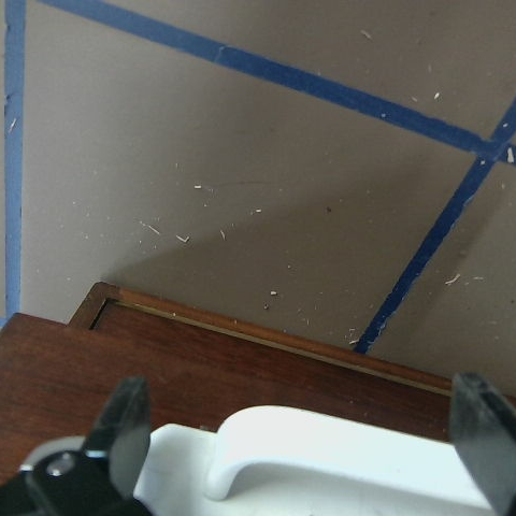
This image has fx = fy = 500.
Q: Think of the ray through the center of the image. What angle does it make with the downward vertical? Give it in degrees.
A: 37
